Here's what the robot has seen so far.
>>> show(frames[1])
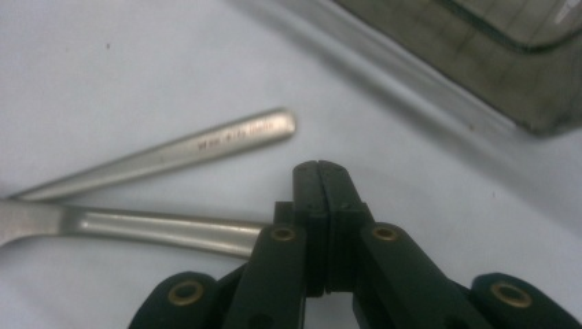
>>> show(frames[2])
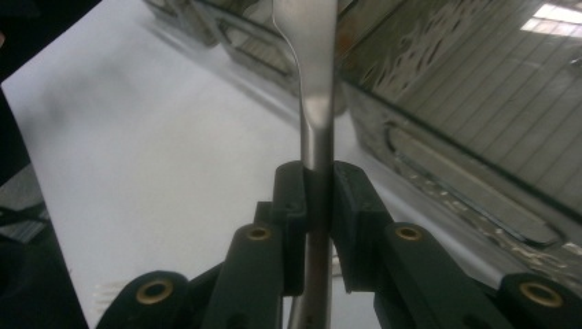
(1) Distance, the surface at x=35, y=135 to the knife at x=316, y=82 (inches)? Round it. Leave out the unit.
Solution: 17
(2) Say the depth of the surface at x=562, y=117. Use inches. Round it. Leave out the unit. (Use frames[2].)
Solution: 7
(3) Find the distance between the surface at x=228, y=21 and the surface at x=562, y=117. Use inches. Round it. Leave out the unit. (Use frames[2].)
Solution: 9
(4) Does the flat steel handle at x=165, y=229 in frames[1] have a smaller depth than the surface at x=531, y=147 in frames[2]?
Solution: Yes
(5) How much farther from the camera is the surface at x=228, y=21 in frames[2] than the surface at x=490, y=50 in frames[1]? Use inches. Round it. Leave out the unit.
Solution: 5
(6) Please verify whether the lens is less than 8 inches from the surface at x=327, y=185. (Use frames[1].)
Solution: Yes
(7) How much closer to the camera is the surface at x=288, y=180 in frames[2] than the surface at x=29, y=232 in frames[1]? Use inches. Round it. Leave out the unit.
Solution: 1
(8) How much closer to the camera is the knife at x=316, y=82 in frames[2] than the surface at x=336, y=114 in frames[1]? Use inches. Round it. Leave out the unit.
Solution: 1
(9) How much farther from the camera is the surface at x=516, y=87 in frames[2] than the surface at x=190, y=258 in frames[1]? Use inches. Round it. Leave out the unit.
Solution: 3
